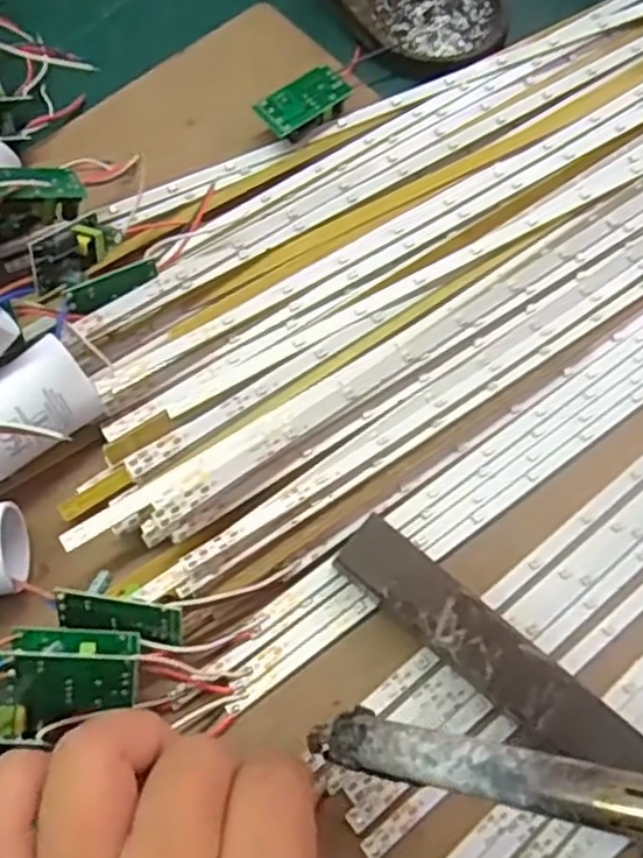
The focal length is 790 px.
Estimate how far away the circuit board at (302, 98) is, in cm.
32.8
